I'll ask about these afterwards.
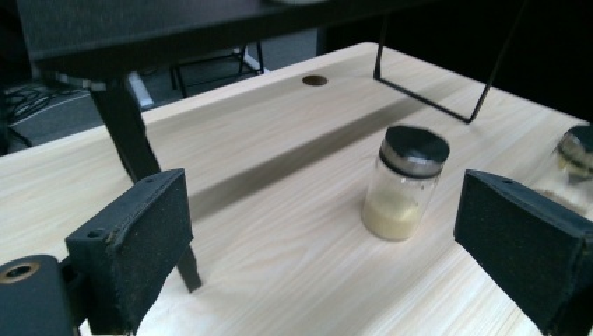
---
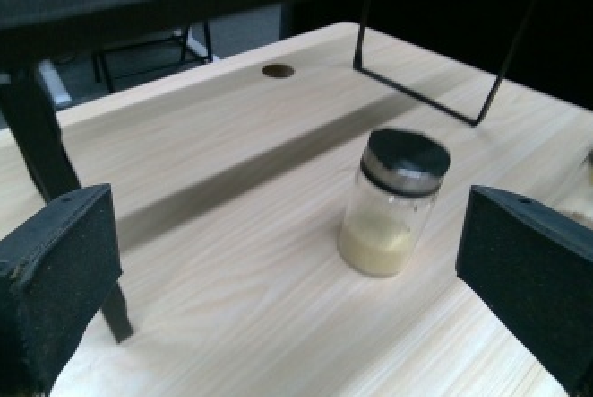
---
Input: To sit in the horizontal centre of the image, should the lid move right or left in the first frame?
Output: Left
